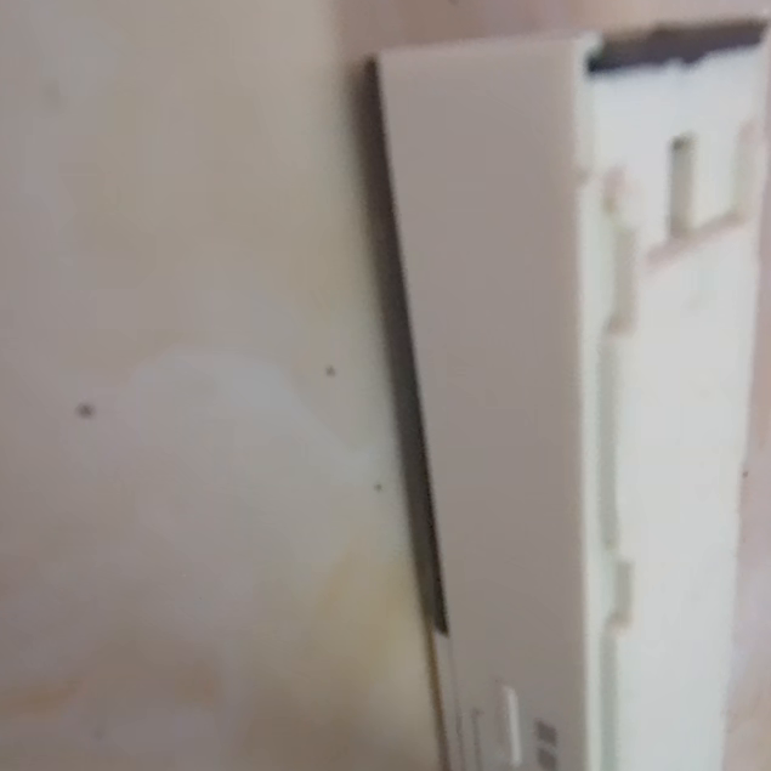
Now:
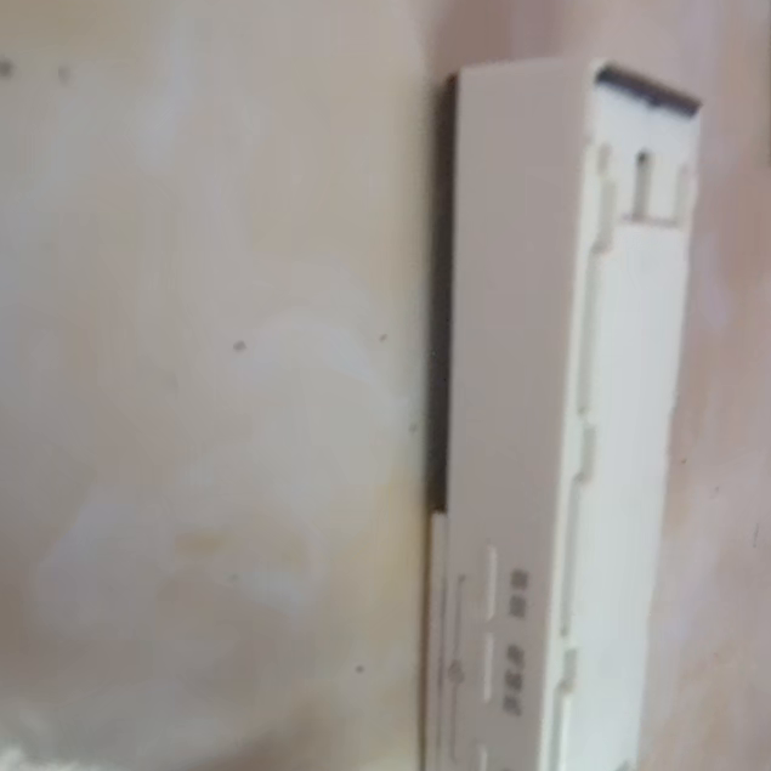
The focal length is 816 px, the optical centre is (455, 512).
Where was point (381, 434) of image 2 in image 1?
[333, 500]
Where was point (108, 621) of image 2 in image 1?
out of view
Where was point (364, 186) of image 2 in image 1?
[294, 151]
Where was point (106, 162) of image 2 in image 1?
out of view
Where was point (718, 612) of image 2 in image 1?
out of view
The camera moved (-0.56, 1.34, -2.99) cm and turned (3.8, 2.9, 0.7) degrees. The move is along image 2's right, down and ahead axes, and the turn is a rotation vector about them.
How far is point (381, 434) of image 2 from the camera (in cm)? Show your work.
Match in image 1: (333, 500)
Lens distortion: small
Corrected for the turn = (333, 500) rotated by (-3.8, -2.9, -0.7) degrees = (290, 556)
Parallax in y = 556 - 434 = 122 px
Pixels from centre = 556 - 512 = 44 px
Depth = (focal length * move down - pixels from centre * move ahead) / parallax = (816 * 1.34 - 44 * (-2.99)) / 122 = (1093.44 - (-131.56)) / 122 = 1225 / 122 = 10.0 cm
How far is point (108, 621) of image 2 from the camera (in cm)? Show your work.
Match in image 1: out of view, so can't triangulate
Estimated depth ≈ 7.9 cm
